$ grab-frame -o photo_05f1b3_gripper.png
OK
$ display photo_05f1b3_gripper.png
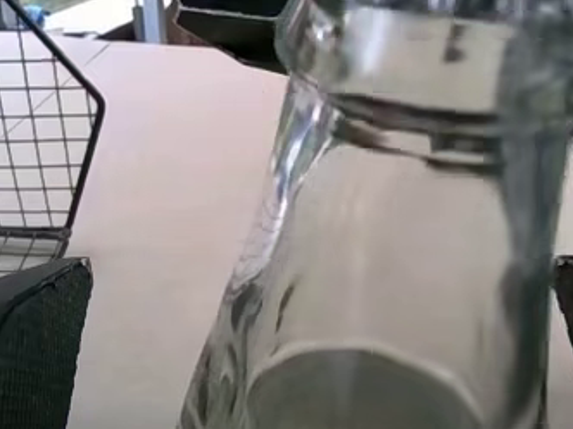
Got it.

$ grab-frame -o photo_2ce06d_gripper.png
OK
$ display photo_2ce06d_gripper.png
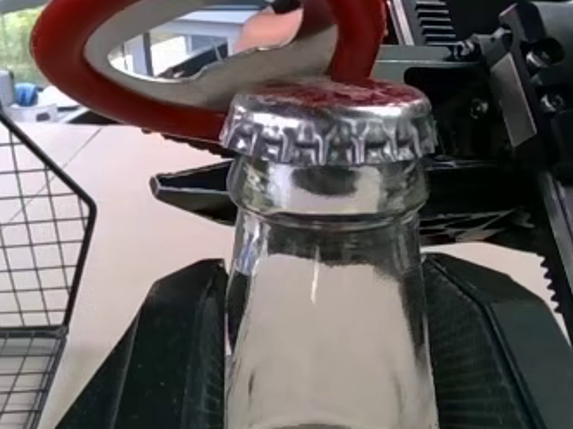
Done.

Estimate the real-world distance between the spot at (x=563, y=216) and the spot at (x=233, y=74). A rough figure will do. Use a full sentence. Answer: In the real scene, the spot at (x=563, y=216) and the spot at (x=233, y=74) are separated by 0.08 metres, point to point.
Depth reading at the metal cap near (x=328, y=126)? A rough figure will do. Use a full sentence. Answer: The metal cap near (x=328, y=126) appears at a camera distance of 0.07 metres.
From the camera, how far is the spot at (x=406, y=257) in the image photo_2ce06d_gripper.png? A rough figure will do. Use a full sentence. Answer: The z-distance from the camera to the spot at (x=406, y=257) in the image photo_2ce06d_gripper.png is 0.08 metres.
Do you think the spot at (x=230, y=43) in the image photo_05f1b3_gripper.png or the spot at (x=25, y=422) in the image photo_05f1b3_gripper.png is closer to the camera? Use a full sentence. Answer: From the camera's viewpoint, the closer of the spot at (x=230, y=43) in the image photo_05f1b3_gripper.png and the spot at (x=25, y=422) in the image photo_05f1b3_gripper.png is the spot at (x=25, y=422) in the image photo_05f1b3_gripper.png.
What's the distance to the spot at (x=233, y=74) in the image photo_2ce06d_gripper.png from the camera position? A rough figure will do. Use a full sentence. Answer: The camera is separated from the spot at (x=233, y=74) in the image photo_2ce06d_gripper.png by 0.10 metres.
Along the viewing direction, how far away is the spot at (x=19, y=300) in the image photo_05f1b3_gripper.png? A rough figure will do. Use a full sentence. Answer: The spot at (x=19, y=300) in the image photo_05f1b3_gripper.png appears at a camera distance of 0.08 metres.
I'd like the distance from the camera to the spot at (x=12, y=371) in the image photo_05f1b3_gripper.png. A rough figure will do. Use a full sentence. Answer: The spot at (x=12, y=371) in the image photo_05f1b3_gripper.png lies at roughly 0.07 metres from the camera.
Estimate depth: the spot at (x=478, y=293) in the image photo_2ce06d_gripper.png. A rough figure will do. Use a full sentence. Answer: The spot at (x=478, y=293) in the image photo_2ce06d_gripper.png appears at a camera distance of 0.08 metres.
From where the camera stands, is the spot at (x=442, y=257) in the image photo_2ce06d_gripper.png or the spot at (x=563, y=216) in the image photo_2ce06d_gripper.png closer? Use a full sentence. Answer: Of the two, the spot at (x=442, y=257) in the image photo_2ce06d_gripper.png and the spot at (x=563, y=216) in the image photo_2ce06d_gripper.png, the one nearest the camera is the spot at (x=442, y=257) in the image photo_2ce06d_gripper.png.
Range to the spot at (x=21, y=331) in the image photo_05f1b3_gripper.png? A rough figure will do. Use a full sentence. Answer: The picture puts the spot at (x=21, y=331) in the image photo_05f1b3_gripper.png at a depth of 0.07 metres.
